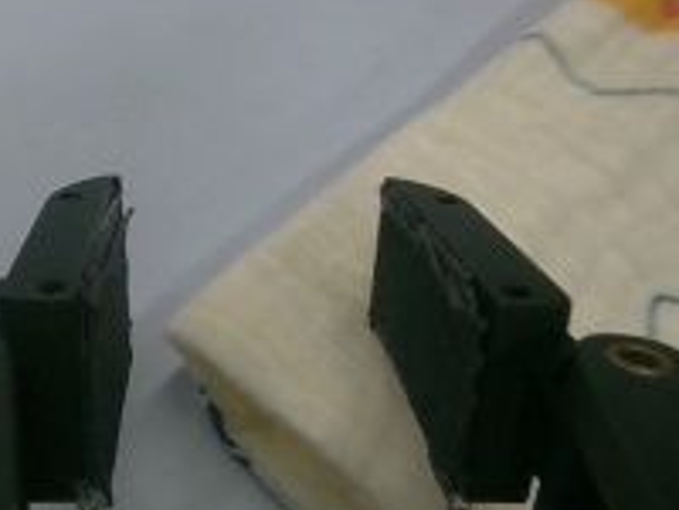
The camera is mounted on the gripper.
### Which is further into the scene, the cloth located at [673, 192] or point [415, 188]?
the cloth located at [673, 192]

